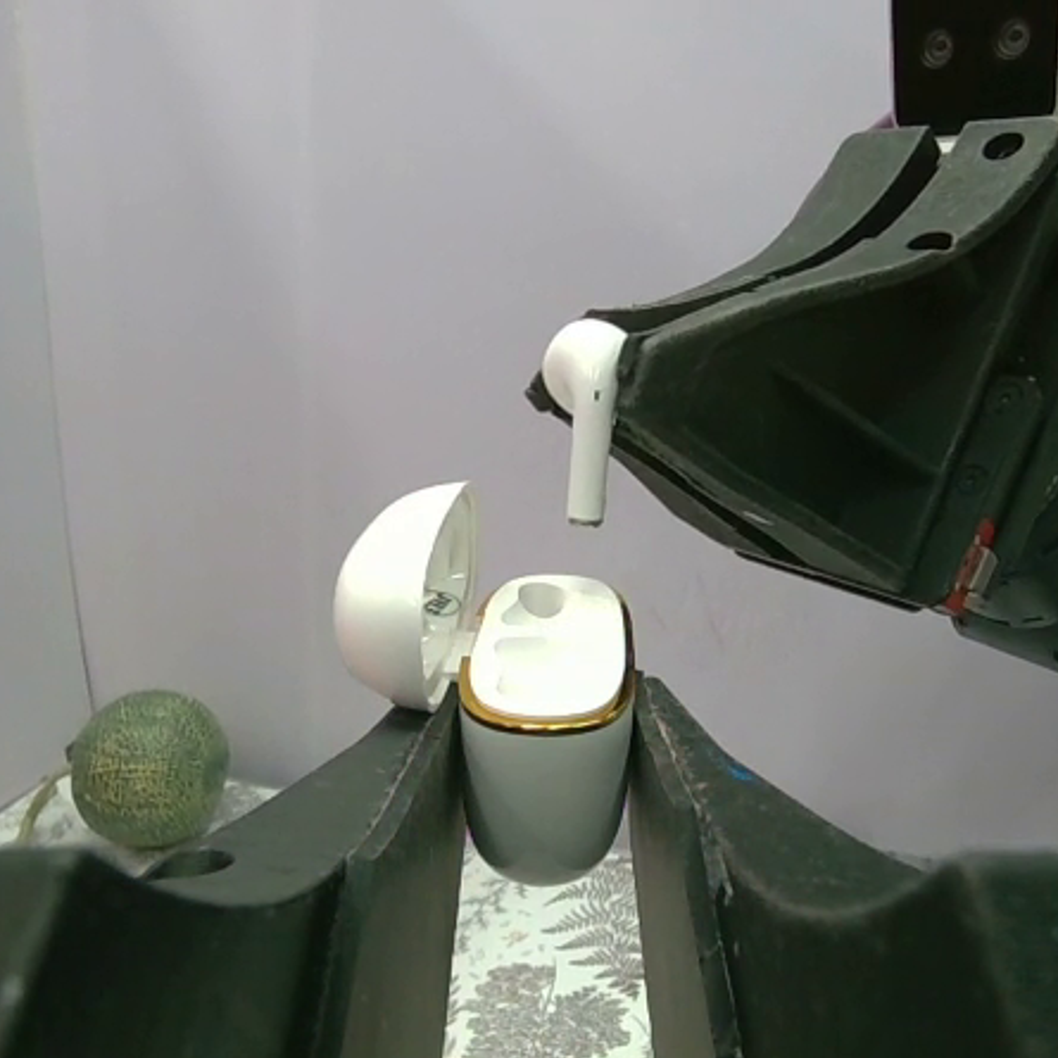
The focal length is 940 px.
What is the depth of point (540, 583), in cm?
14.4
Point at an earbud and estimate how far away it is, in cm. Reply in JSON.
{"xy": [583, 355], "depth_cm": 14.0}
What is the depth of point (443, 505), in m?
0.13
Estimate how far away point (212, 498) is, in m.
0.81
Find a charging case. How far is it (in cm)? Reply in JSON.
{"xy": [540, 659], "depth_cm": 12.6}
